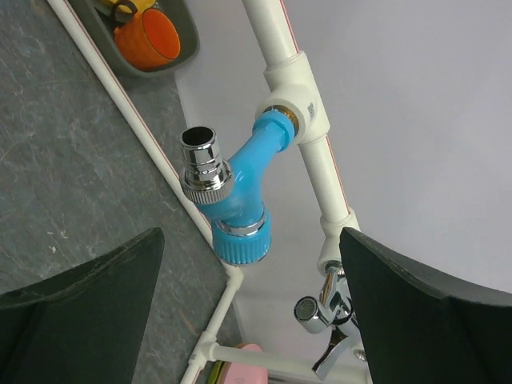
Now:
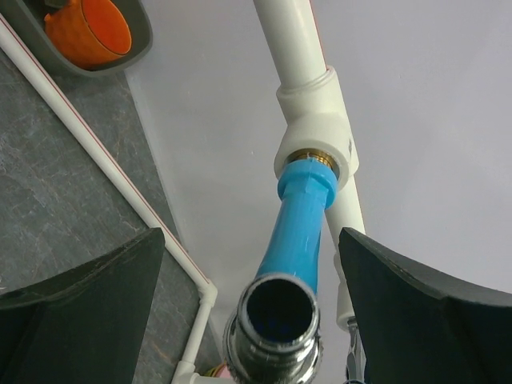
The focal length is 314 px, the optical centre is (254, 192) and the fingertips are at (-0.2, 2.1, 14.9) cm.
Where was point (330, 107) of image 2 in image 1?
[299, 79]
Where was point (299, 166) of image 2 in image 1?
[264, 115]
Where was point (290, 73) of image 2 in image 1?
[269, 55]
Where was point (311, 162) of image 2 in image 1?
[274, 112]
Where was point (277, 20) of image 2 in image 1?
[256, 16]
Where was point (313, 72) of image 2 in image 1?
[284, 53]
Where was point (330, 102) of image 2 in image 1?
[299, 76]
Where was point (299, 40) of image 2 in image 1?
[273, 30]
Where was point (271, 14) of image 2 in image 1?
[252, 12]
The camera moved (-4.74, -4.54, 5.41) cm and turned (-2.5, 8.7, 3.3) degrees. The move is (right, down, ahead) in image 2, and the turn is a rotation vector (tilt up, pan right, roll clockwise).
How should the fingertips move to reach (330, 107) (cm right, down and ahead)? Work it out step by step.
Same point in image 1: (299, 79)
Lens distortion: small
With the camera's turn undone = (299, 79) rotated by (2.5, -8.7, -3.3) degrees = (244, 63)
Shift in x = 244 - 330 = -86 px
Pixels from centre = 244 - 254 = -10 px
Depth = (focal length · move right - pixels from centre · move ahead) / shift = (314 · (-4.74) - (-10) · 5.41) / (-86) = (-1488.36 - (-54.1)) / (-86) = -1434.26 / (-86) = 16.7 cm
Right of the camera = (x - centre x) · depth / focal length = (330 - 254) · 16.7 / 314 = 4.0 cm
Down from the camera = (y - centre y) · depth / focal length = (107 - 192) · 16.7 / 314 = -4.5 cm
From the fingertips = (right, down, depth) - fingertips = (4.0, -4.5, 16.7) - (-0.2, 2.1, 14.9) = (4.2, -6.6, 1.8) cm
Between the fingers? no
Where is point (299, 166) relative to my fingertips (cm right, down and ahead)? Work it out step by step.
Same point in image 1: (264, 115)
Lens distortion: small
With the camera's turn undone = (264, 115) rotated by (2.5, -8.7, -3.3) degrees = (211, 101)
Shift in x = 211 - 299 = -88 px
Pixels from centre = 211 - 254 = -43 px
Depth = (focal length · move right - pixels from centre · move ahead) / shift = (314 · (-4.74) - (-43) · 5.41) / (-88) = (-1488.36 - (-232.63)) / (-88) = -1255.73 / (-88) = 14.3 cm
Right of the camera = (x - centre x) · depth / focal length = (299 - 254) · 14.3 / 314 = 2.0 cm
Down from the camera = (y - centre y) · depth / focal length = (166 - 192) · 14.3 / 314 = -1.2 cm
From the fingertips = (right, down, depth) - fingertips = (2.0, -1.2, 14.3) - (-0.2, 2.1, 14.9) = (2.2, -3.3, -0.6) cm
Between the fingers? no
